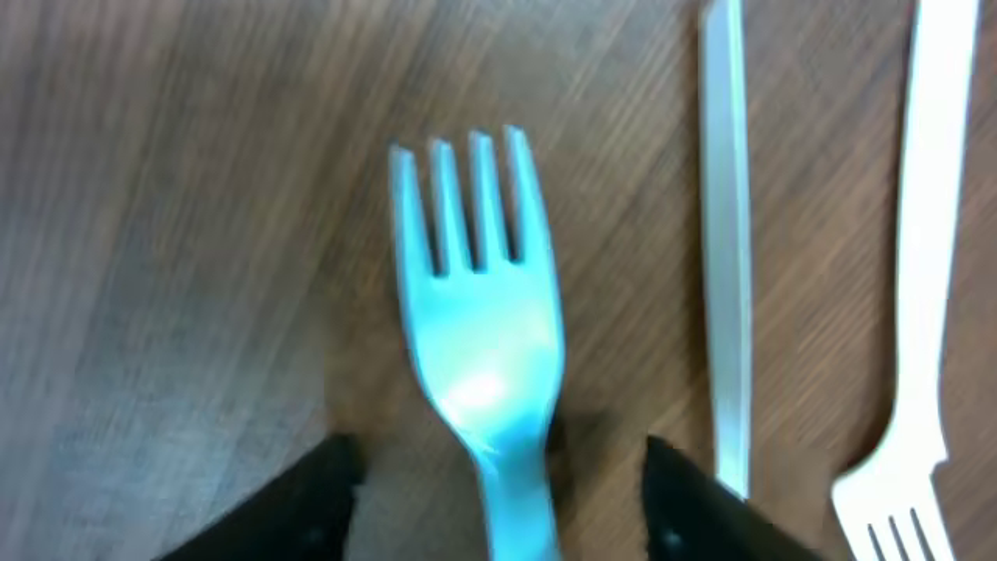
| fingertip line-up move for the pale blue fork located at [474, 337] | 0.004 m to the left and 0.027 m up. |
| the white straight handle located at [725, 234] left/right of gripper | Right. |
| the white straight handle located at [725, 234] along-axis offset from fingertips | 0.018 m. |
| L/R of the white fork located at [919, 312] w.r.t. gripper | Right. |
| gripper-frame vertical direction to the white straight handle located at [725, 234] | Up. |
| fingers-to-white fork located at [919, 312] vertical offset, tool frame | 0.017 m up. |
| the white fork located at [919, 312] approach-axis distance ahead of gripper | 0.027 m. |
